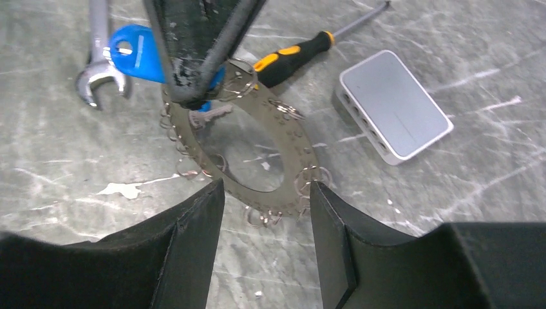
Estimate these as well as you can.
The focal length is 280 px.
[request] Checking: how far is the spot at (362, 139) from my camera right now?
[reply] 11.0 inches.
[request] Checking: how far is the spot at (270, 116) from my camera right now?
[reply] 5.9 inches.
[request] Checking: how far is the spot at (335, 107) from my camera right now?
[reply] 11.3 inches.
[request] Checking: how far is the spot at (519, 100) from my camera right now?
[reply] 11.9 inches.
[request] Checking: how far is the spot at (118, 221) from my camera right now?
[reply] 9.6 inches.
[request] Checking: how far is the spot at (13, 125) from my camera right now?
[reply] 10.4 inches.
[request] Is the gap between the camera and the spot at (351, 215) smaller than 2.6 inches?
[reply] No.
[request] Report the point-to-point distance between the spot at (270, 116) and the spot at (13, 125).
[reply] 10.8 inches.
